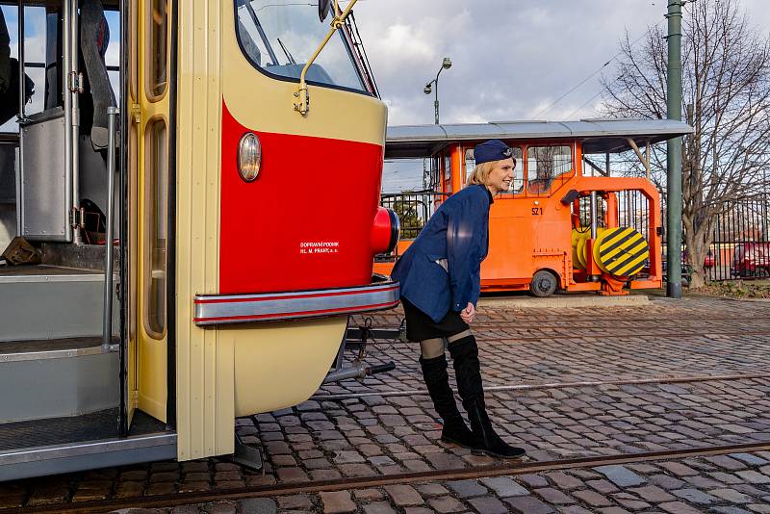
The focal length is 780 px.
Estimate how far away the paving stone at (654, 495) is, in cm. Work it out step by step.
Endpoints: (629, 489), (674, 497)
Actual span ≈ 22.0 cm
Span in the image = sqrt((674 - 629)^2 + (497 - 489)^2) = 46 px
Depth = focal length * actual span / span in the image = 780 * 22.0 / 46 = 373.0 cm
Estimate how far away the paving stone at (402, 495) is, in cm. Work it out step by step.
Endpoints: (385, 486), (424, 502)
Actual span ≈ 19.7 cm
Span in the image = sqrt((424 - 385)^2 + (502 - 486)^2) = 42 px
Depth = focal length * actual span / span in the image = 780 * 19.7 / 42 = 365.9 cm
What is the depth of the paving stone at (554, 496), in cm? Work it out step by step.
Endpoints: (534, 490), (572, 503)
Actual span ≈ 19.4 cm
Span in the image = sqrt((572 - 534)^2 + (503 - 490)^2) = 40 px
Depth = focal length * actual span / span in the image = 780 * 19.4 / 40 = 378.3 cm
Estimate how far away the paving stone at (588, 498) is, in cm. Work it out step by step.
Endpoints: (575, 490), (608, 505)
Actual span ≈ 16.9 cm
Span in the image = sqrt((608 - 575)^2 + (505 - 490)^2) = 36 px
Depth = focal length * actual span / span in the image = 780 * 16.9 / 36 = 366.2 cm
